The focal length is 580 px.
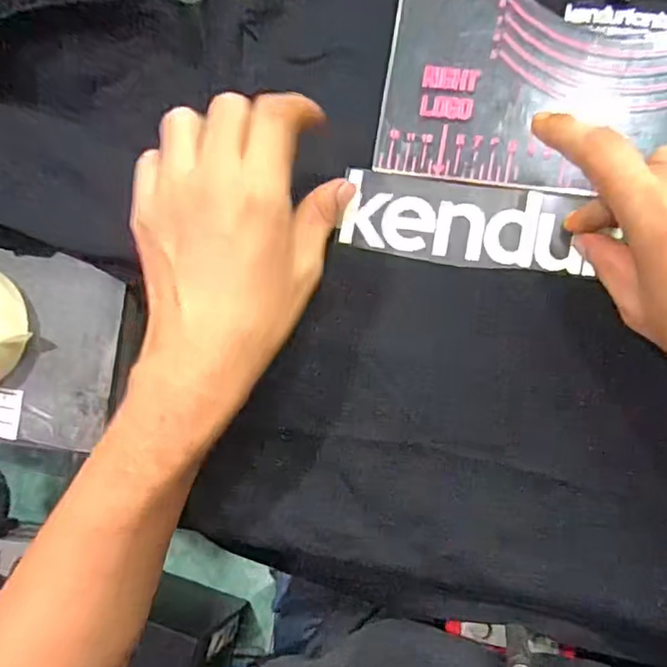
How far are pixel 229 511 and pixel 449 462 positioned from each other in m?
0.135

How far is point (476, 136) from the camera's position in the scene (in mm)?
340

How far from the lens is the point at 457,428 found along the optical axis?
1.054 feet

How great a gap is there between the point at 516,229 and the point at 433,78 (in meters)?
0.101

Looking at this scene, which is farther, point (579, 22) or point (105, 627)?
point (579, 22)

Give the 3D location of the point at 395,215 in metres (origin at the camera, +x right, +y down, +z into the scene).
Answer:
(0.040, -0.067, 0.351)

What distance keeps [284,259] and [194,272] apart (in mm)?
43

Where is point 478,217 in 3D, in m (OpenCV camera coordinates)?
(0.087, -0.065, 0.337)

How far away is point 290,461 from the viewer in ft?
1.131

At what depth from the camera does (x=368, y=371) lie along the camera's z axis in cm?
34.0

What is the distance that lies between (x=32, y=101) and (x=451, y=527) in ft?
1.187

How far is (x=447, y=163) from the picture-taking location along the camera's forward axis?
344 millimetres

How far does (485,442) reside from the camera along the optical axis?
0.319m

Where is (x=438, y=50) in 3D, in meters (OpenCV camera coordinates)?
(0.065, -0.162, 0.354)

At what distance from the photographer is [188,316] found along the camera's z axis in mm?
285

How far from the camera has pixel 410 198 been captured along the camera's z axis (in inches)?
13.78

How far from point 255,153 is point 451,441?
7.09 inches

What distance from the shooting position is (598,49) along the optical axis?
333 mm

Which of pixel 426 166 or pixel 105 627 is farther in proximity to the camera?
pixel 426 166

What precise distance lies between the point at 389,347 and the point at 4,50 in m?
0.289
